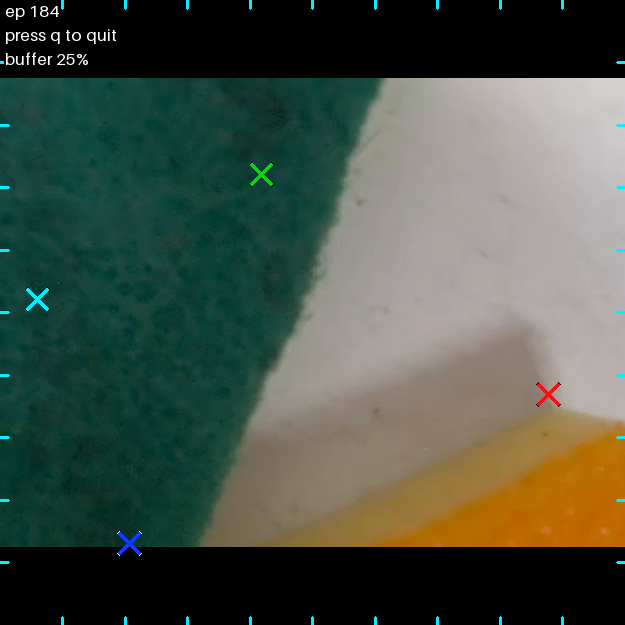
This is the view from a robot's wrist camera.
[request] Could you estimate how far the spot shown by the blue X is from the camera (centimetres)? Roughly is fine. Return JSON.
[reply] {"value_cm": 7}
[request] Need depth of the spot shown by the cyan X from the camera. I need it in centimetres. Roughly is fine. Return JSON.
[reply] {"value_cm": 7}
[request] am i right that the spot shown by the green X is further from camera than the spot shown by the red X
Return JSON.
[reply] {"value": false}
